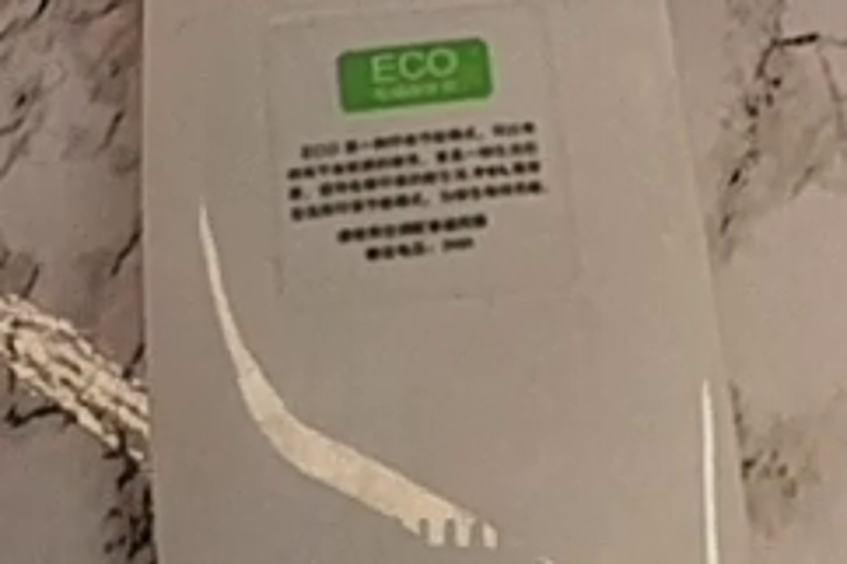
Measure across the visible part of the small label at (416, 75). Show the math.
True size ≈ 1.5 cm
Endpoints: (342, 84), (491, 67)
Size in the image = √((491 − 342)² + (84 − 67)²) = 150 px
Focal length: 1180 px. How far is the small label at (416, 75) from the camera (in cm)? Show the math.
Depth = focal length × true size / size in the image = 1180 × 1.5 / 150 = 11.8 cm
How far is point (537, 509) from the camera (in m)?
0.106
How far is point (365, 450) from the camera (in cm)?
10.5
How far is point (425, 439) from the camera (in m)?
0.106
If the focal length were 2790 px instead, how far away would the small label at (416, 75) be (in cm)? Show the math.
Depth = focal length × true size / size in the image = 2790 × 1.5 / 150 = 27.9 cm
